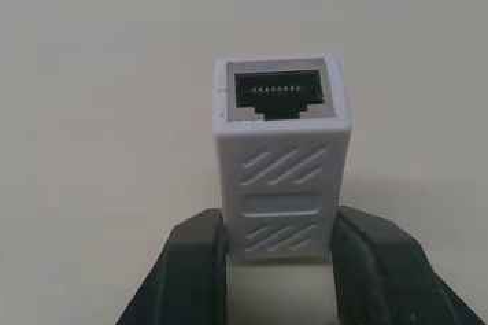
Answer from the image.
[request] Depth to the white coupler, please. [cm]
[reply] 8.4 centimeters
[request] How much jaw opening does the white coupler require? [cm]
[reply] 2.0 centimeters
